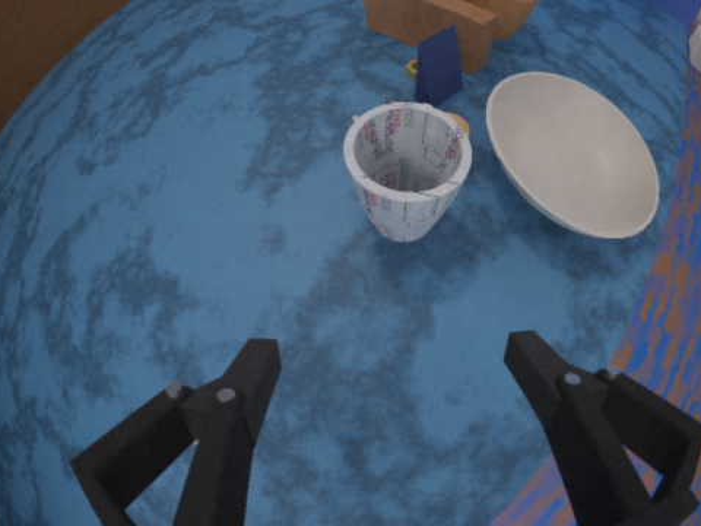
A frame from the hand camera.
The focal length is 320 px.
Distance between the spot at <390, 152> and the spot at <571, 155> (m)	0.156 m
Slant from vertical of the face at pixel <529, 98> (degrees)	38 deg
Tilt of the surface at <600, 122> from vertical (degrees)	36 deg
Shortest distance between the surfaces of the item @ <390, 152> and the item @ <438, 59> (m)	0.075 m
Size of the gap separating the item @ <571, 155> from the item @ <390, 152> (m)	0.033 m
